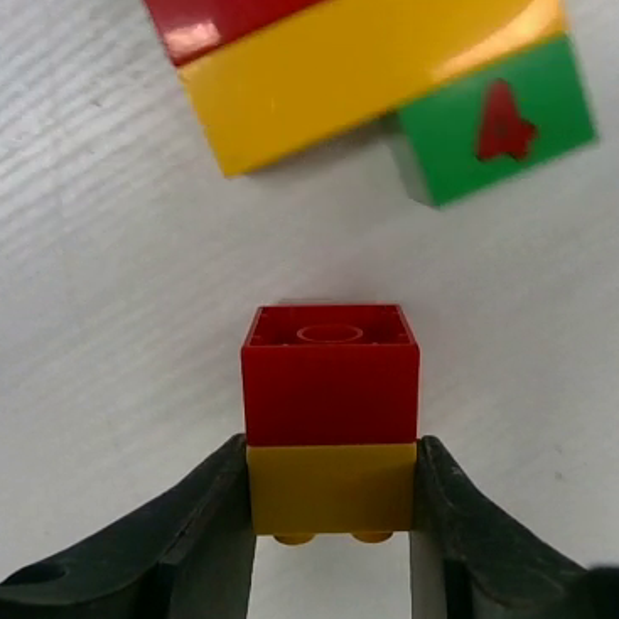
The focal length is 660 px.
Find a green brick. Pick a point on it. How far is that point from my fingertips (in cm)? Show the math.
Where the fingertips would meet: at (328, 453), depth: about 14.9 cm
Green brick: at (439, 123), depth: about 11.2 cm
Forward = object depth - fingertip depth = 11.2 - 14.9 = -3.7 cm
Right of the fingertips: about 2.0 cm
Down from the fingertips: about -6.0 cm
Total distance = sqrt(forward^2 + right^2 + down^2) = sqrt((-3.7)^2 + 2.0^2 + (-6.0)^2) = 7.3 cm
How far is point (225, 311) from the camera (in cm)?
15.1
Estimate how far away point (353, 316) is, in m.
0.138
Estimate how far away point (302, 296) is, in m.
0.151
